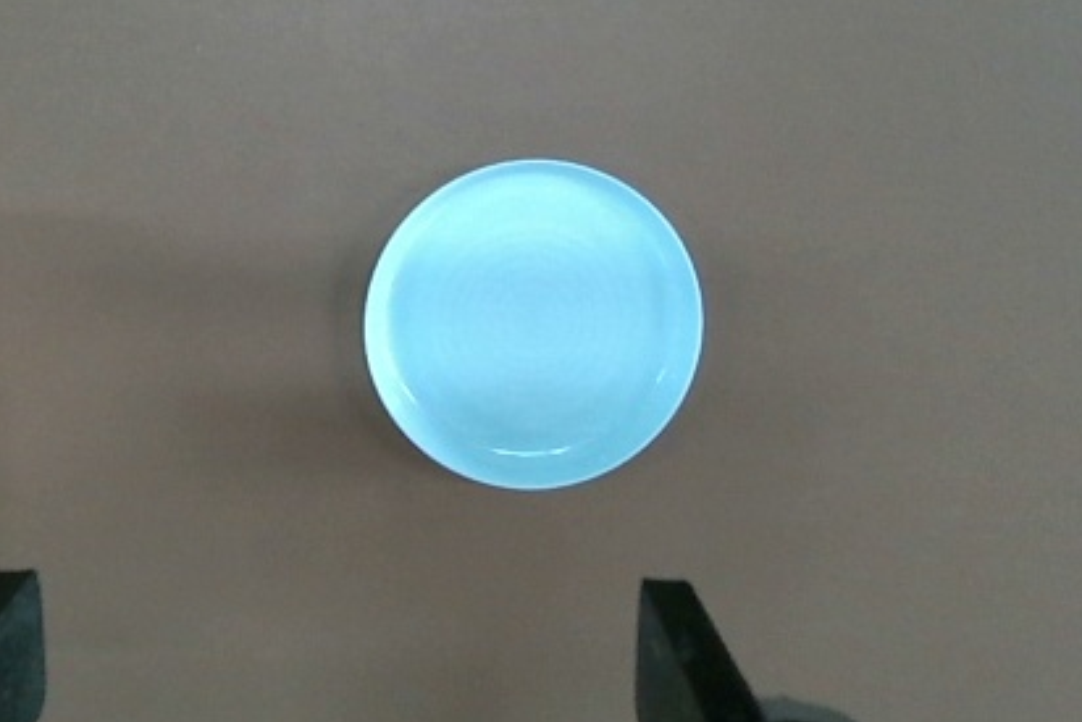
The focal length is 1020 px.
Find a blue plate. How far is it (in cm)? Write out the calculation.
Position in the image: (534, 295)
Endpoints: (366, 324), (702, 324)
Size in pixels = 702 - 366 = 336 px
Actual size ≈ 18.6 cm
Depth = focal length × actual size / size in pixels = 1020 × 18.6 / 336 = 56.5 cm
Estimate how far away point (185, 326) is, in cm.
57.5
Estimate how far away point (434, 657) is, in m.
0.600
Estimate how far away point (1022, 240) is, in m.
0.570
